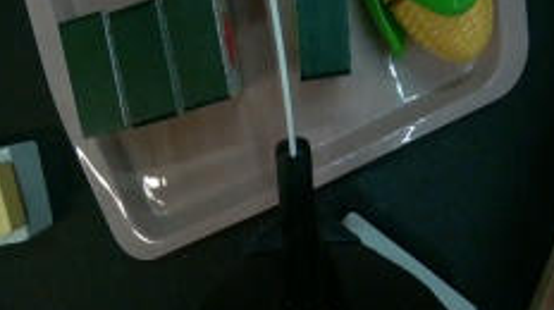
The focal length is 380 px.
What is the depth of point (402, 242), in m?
0.201
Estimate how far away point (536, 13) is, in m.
0.184
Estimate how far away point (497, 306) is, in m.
0.203
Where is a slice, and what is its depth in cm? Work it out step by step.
Pixel: (323, 10)
Endpoints: (297, 15), (348, 13)
Size in pixels = sqrt((348 - 297)^2 + (15 - 13)^2) = 51 px
Physical size ≈ 2.0 cm
Depth = focal length * physical size / size in pixels = 380 * 2.0 / 51 = 14.9 cm
